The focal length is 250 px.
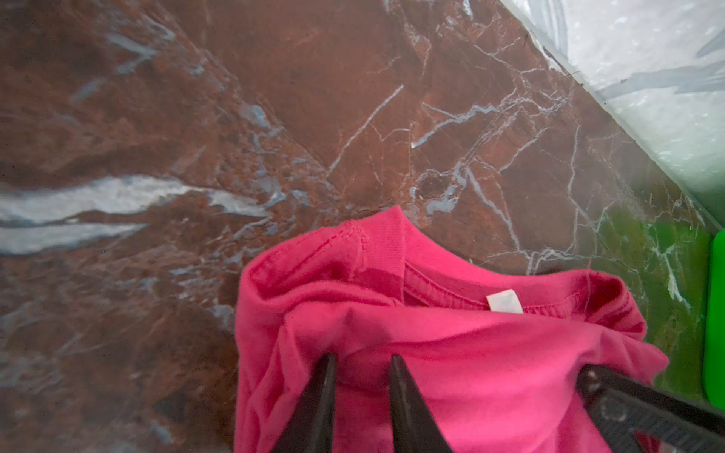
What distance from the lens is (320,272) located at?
9.5 centimetres

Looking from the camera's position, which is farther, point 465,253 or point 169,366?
point 465,253

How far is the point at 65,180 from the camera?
74 mm

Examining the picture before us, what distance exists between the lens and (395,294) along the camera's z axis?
10.5 centimetres

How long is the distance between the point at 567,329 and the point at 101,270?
0.203m

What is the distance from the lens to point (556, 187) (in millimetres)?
178

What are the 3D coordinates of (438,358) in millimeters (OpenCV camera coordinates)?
(32, 52, 105)

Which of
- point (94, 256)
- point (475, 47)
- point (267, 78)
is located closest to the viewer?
point (94, 256)

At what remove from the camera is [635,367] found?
141mm

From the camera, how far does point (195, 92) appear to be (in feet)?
0.291

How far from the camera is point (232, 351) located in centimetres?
9.1

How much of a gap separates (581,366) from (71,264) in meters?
0.220

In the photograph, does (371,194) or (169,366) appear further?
(371,194)

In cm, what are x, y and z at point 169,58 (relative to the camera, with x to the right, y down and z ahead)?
(-6.5, -5.3, 8.6)

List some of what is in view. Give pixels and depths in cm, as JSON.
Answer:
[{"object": "white neck label", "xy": [504, 301], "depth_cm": 13.8}]

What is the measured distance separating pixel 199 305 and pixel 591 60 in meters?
0.331

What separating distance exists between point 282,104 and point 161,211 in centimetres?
5.6

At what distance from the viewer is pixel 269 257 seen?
0.297 feet
